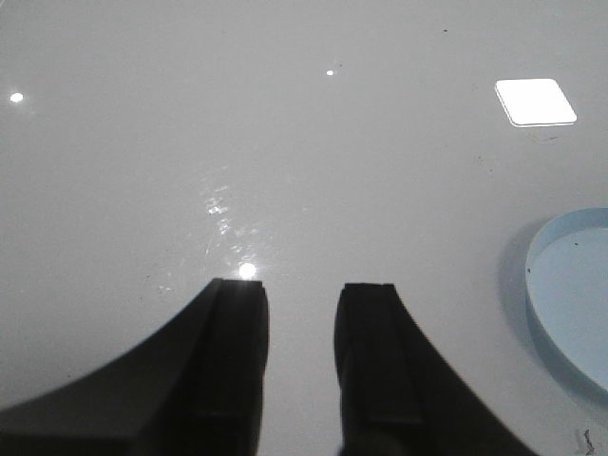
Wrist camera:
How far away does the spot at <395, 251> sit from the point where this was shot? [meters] 0.424 m
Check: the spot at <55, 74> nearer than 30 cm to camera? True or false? false
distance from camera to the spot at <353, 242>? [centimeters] 42.9 cm
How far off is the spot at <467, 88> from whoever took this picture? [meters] 0.562 m
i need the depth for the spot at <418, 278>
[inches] 16.0 in
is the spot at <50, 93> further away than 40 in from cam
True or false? false
